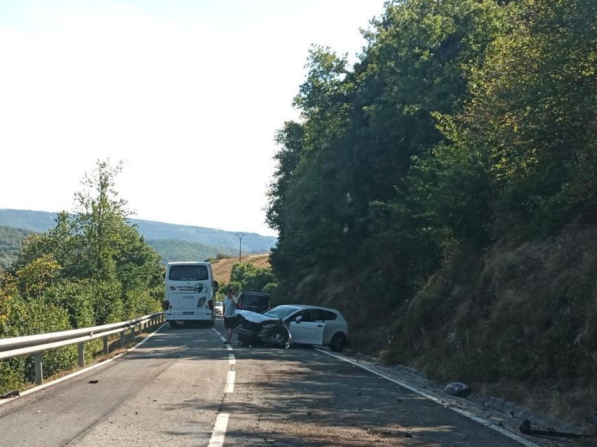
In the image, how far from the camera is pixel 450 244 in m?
21.0

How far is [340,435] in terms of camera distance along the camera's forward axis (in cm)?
696

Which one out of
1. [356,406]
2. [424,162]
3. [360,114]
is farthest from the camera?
[360,114]

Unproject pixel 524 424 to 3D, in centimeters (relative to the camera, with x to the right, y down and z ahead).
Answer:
(275, 246, 778)

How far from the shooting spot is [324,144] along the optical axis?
3794 centimetres

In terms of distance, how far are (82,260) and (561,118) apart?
32.3m

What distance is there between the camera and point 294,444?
641 centimetres

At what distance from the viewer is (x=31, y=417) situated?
771 cm

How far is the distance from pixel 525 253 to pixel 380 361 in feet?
17.9

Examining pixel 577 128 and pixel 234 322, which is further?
pixel 234 322

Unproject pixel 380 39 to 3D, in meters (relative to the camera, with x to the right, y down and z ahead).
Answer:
(4.27, -9.59, 33.38)

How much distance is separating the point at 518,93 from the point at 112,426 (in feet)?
43.3

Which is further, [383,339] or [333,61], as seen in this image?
[333,61]

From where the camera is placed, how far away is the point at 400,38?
29451 millimetres

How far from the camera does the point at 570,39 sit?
48.3 feet

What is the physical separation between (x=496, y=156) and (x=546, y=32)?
152 inches

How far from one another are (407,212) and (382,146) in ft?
31.8

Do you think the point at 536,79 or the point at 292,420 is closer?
the point at 292,420

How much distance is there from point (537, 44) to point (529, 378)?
10221 mm

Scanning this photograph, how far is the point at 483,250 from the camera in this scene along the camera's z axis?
1889 centimetres

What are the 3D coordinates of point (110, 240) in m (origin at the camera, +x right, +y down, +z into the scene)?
(-11.76, 1.04, 40.52)

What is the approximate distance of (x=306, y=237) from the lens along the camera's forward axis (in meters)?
36.7

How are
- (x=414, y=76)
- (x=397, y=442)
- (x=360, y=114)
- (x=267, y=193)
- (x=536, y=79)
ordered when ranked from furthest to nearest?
1. (x=267, y=193)
2. (x=360, y=114)
3. (x=414, y=76)
4. (x=536, y=79)
5. (x=397, y=442)
